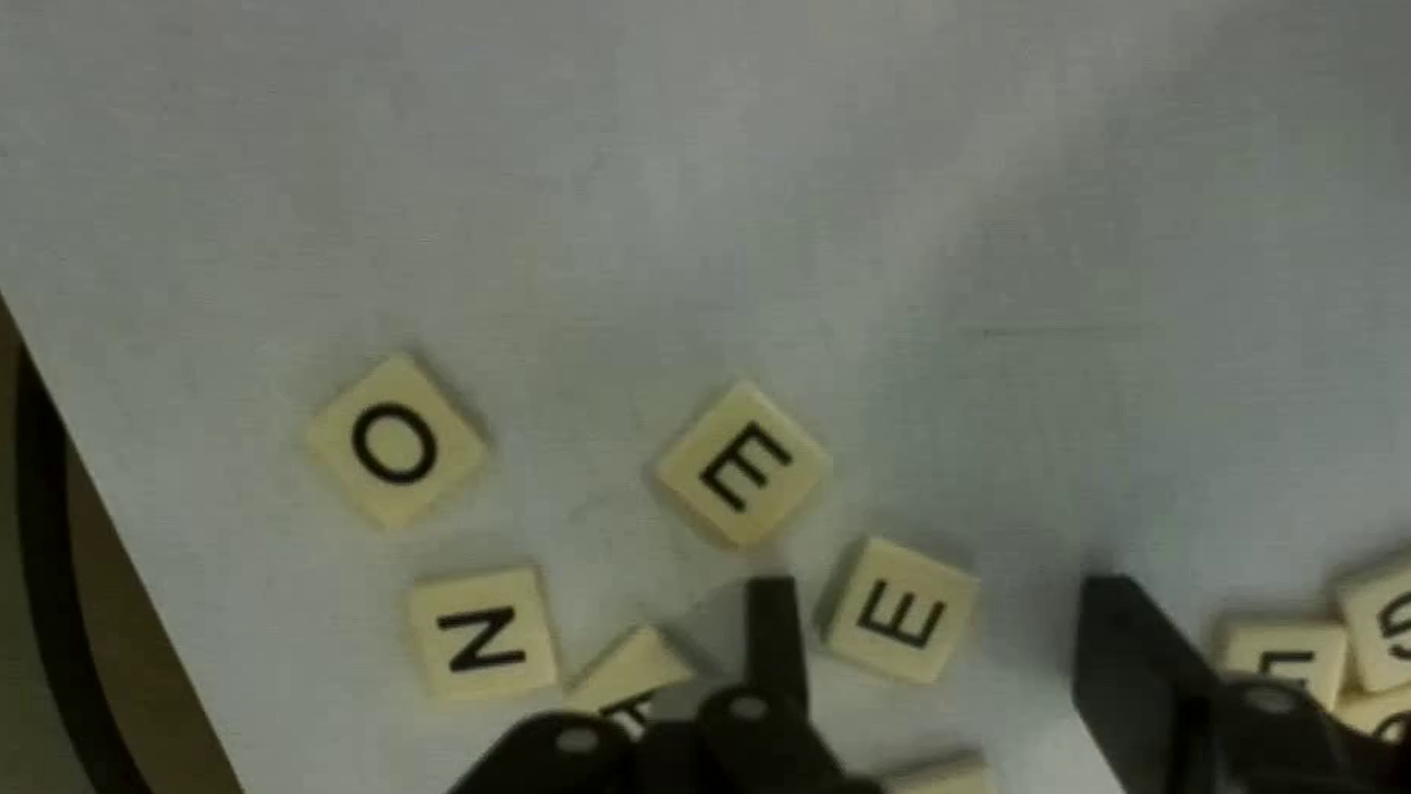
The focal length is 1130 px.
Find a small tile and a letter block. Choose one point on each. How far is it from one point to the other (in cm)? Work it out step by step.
Small tile: at (744, 466), depth ~ 15.9 cm
Letter block: at (1408, 605), depth ~ 16.5 cm
Offset in the image plane ~ 9.9 cm
Depth offset = 16.5 - 15.9 = 0.6 cm
Straight-line distance = sqrt(offset in the image plane**2 + depth offset**2) = sqrt(9.9**2 + 0.6**2) = 9.9 cm
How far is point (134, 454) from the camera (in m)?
0.159
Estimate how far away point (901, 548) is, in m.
0.163
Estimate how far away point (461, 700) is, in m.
0.172
